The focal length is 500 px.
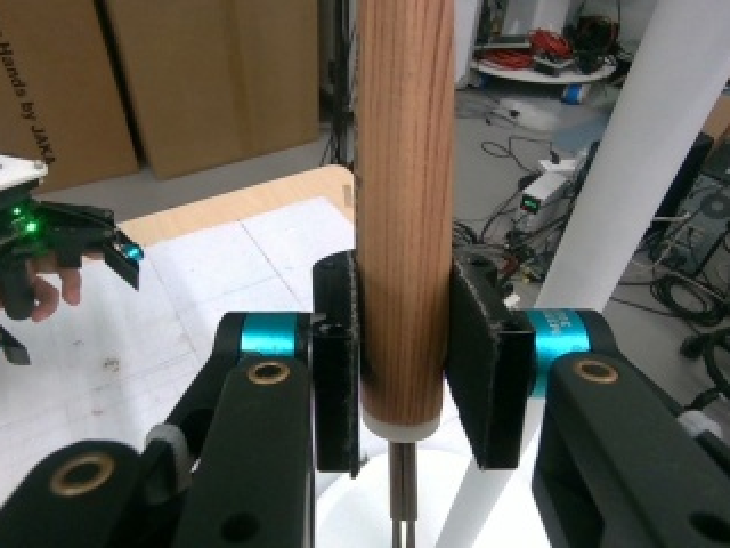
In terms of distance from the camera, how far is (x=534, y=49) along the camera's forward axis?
2.708 metres

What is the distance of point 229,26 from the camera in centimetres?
180.8

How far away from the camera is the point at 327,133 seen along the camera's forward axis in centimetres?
238.9

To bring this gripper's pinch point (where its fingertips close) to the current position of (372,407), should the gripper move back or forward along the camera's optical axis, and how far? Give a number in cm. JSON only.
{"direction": "back", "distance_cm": 1.9}

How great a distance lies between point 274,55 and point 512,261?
1234 mm

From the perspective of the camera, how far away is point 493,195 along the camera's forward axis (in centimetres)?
201.6

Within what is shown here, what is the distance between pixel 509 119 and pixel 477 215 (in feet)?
2.952

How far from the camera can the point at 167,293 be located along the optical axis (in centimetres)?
57.1

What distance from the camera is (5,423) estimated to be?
43.6cm

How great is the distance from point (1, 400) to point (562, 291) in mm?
514

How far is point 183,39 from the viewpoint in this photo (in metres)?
1.741

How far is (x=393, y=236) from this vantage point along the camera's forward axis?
0.082 m

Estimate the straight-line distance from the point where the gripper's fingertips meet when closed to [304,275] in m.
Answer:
0.498

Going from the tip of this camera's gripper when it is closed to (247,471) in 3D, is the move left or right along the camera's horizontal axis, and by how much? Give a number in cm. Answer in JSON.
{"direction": "left", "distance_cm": 1.7}

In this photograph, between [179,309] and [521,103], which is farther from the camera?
[521,103]

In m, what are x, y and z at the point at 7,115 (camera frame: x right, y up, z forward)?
(-1.232, 0.547, 1.656)

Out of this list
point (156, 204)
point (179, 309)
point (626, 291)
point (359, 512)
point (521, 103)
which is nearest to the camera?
point (359, 512)

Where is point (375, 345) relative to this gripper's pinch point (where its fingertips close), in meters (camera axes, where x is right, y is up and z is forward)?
(-0.003, -0.007, -0.023)

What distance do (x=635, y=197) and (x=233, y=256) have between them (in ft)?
1.803

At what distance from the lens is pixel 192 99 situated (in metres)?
1.880

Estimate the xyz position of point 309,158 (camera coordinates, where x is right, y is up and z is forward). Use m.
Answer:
(-0.251, 0.514, 2.205)

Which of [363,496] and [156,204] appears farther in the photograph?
[156,204]

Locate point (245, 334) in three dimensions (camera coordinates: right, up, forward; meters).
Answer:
(-0.019, -0.010, 0.078)

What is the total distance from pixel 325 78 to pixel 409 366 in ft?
8.171

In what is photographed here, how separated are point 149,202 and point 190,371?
1.609 meters

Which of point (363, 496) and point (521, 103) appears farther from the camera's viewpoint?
point (521, 103)

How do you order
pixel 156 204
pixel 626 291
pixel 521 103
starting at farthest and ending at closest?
pixel 521 103 > pixel 156 204 > pixel 626 291
